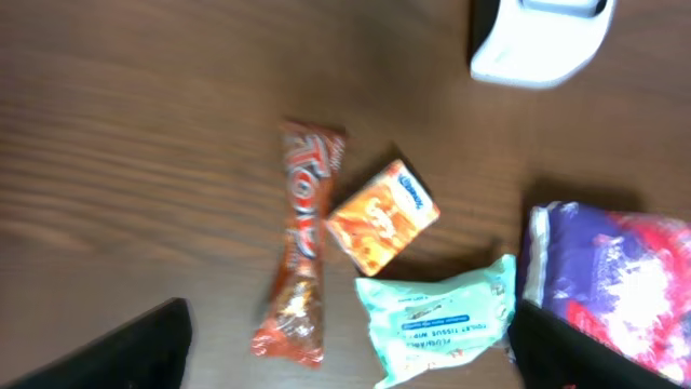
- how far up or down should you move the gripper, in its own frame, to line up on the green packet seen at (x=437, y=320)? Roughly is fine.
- 12 cm down
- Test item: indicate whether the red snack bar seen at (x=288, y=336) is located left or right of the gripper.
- Left
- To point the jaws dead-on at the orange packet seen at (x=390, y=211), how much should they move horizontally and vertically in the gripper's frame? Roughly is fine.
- 3 cm to the right, 5 cm down
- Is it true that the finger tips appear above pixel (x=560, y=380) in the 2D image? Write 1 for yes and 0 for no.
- 1
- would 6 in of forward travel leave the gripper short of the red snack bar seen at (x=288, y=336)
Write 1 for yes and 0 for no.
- 0
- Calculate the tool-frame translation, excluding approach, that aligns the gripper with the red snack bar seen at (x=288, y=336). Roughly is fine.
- 4 cm to the left, 12 cm down
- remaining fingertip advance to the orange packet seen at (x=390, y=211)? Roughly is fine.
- Approx. 15 cm
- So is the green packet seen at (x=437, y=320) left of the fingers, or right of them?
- Right
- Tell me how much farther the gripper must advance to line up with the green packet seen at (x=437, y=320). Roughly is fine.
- Approx. 11 cm
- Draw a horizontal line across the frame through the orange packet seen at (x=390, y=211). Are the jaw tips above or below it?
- Below
